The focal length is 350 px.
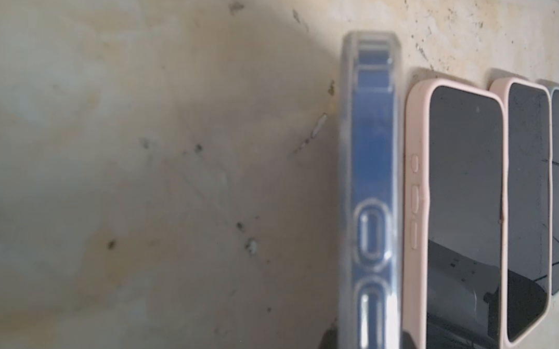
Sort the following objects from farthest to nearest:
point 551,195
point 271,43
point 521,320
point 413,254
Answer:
point 551,195 → point 521,320 → point 413,254 → point 271,43

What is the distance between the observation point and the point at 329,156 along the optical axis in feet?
0.38

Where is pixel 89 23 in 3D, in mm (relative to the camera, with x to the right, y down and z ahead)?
(-38, -30, 79)

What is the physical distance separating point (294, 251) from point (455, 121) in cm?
9.2

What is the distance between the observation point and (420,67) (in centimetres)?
14.1

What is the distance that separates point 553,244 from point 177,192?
0.27m

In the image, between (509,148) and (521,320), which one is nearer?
(509,148)

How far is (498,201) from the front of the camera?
172mm

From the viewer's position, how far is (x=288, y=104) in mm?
105

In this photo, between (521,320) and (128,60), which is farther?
(521,320)

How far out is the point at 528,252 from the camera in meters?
0.20

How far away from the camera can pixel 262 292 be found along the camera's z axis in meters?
0.10

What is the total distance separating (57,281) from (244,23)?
0.07 meters

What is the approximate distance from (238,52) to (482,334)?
0.17 metres

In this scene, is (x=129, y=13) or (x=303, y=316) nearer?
(x=129, y=13)

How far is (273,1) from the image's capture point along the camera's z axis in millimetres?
100

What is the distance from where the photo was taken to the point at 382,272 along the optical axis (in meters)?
0.06

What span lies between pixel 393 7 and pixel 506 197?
0.12 m

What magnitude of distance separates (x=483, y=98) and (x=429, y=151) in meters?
0.05

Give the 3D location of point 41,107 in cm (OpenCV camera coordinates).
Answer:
(-4.4, -1.3, 7.7)

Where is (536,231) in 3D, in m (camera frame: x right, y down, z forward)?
(0.170, 0.037, 0.206)

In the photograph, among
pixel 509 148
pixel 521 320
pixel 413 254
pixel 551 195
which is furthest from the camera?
pixel 551 195

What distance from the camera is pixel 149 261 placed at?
90 mm
